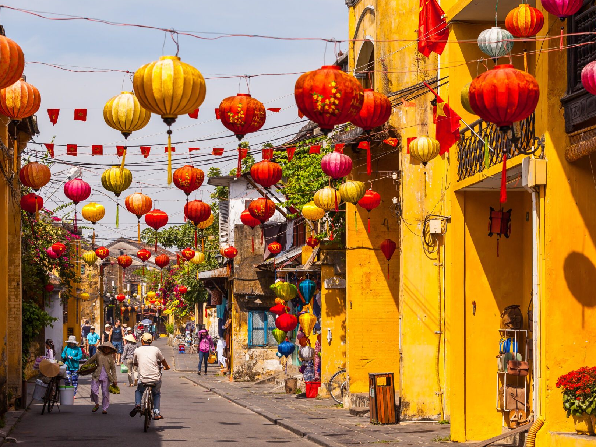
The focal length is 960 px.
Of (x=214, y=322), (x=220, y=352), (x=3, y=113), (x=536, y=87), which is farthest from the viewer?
(x=214, y=322)

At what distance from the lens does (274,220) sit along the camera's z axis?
4384cm

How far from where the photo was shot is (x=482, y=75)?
10.5m

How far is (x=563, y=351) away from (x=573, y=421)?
89cm

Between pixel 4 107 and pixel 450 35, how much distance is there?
8196mm

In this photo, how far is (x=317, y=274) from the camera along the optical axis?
103ft

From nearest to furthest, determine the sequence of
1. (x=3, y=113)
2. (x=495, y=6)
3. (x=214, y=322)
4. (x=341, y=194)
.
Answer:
1. (x=3, y=113)
2. (x=495, y=6)
3. (x=341, y=194)
4. (x=214, y=322)

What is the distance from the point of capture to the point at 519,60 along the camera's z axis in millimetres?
16606

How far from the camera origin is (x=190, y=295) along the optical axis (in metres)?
56.4

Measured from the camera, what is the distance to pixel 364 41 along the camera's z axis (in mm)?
22672

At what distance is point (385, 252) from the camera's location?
2311 centimetres

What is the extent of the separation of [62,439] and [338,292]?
10.7 meters

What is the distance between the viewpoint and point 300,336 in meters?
29.2

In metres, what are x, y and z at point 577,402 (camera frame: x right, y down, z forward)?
(3.43, 2.21, 11.98)

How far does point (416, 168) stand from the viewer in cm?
2103

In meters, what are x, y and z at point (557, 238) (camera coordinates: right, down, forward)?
(3.39, 0.20, 12.73)

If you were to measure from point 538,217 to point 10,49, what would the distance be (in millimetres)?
7193

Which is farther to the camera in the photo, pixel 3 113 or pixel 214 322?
pixel 214 322

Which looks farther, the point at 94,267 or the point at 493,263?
the point at 94,267

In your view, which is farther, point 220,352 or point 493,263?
point 220,352

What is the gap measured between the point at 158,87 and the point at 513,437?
969 cm

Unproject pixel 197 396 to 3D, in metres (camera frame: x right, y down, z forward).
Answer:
(-3.22, 5.51, 30.67)

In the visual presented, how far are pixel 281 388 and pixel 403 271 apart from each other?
1156cm
